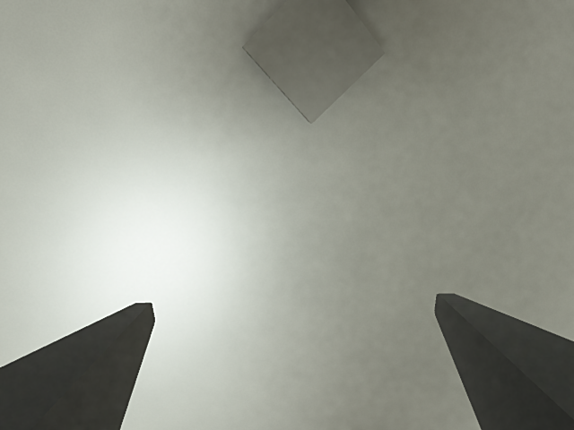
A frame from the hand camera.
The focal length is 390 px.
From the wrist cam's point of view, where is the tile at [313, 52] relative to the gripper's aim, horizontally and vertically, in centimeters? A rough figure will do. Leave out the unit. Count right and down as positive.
(1, -7)

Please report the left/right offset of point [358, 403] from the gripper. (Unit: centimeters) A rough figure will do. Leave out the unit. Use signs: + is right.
5

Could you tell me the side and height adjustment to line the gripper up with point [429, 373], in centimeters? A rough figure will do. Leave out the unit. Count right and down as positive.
(10, 14)

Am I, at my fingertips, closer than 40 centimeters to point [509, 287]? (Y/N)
Y.

